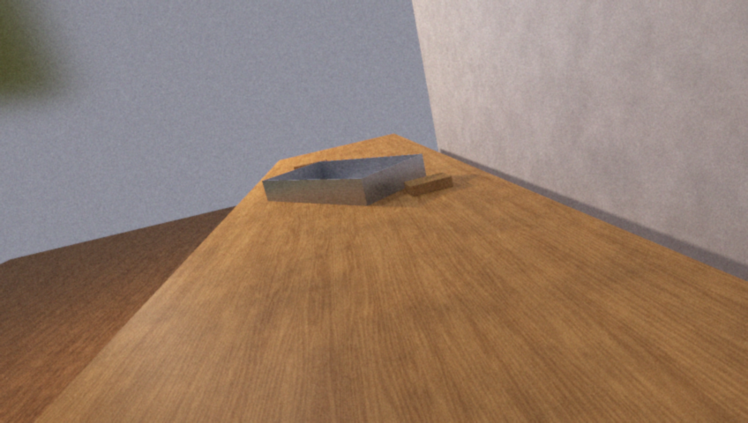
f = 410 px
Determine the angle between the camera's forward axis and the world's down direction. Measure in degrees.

75

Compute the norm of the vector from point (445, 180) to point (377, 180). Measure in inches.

4.5

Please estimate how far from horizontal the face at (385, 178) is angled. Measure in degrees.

90

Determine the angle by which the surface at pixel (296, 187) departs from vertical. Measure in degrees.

0

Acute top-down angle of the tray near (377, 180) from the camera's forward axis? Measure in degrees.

42

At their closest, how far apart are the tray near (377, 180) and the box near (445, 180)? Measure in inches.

0.8

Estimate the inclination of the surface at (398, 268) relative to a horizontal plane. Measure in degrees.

0

